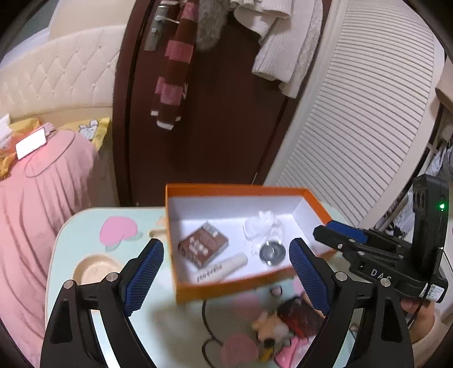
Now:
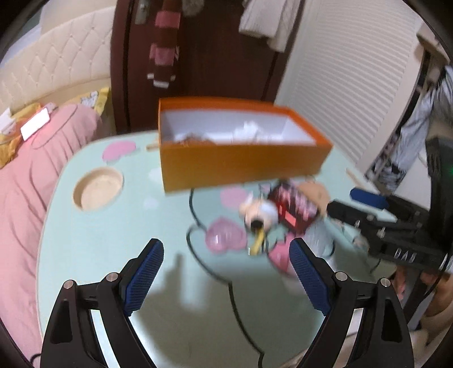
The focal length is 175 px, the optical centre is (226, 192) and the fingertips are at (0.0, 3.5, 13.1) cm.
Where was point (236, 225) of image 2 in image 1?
[249, 341]
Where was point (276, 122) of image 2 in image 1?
[289, 204]
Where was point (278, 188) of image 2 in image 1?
[290, 305]
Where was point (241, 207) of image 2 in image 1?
[254, 324]
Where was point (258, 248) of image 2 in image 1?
[267, 358]
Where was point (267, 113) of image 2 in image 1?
[281, 196]
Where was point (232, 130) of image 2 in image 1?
[245, 218]
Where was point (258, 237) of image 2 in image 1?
[269, 350]
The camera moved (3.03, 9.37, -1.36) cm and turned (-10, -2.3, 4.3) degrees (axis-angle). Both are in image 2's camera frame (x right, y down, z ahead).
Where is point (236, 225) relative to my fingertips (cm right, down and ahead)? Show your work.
Match in image 1: (249, 341)
Lens distortion: too large to triangulate
Estimated depth ≈ 16.5 cm
Right of the camera = (x - centre x) * depth / focal length = (236 - 226) * 16.5 / 175 = 0.9 cm
Down from the camera = (y - centre y) * depth / focal length = (225 - 192) * 16.5 / 175 = 3.1 cm
Offset = (right, down, depth) - fingertips = (0.9, 3.1, 16.5) - (0.0, 3.5, 13.1) = (0.9, -0.4, 3.4) cm
Would closing now pinch that exact spot? no
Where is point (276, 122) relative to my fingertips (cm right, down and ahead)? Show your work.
Match in image 1: (289, 204)
Lens distortion: too large to triangulate
Estimated depth ≈ 30.9 cm
Right of the camera ≈ 9.5 cm
Down from the camera ≈ -13.4 cm
Offset = (right, down, depth) - fingertips = (9.5, -13.4, 30.9) - (0.0, 3.5, 13.1) = (9.5, -16.9, 17.8) cm
Would closing now pinch that exact spot? no
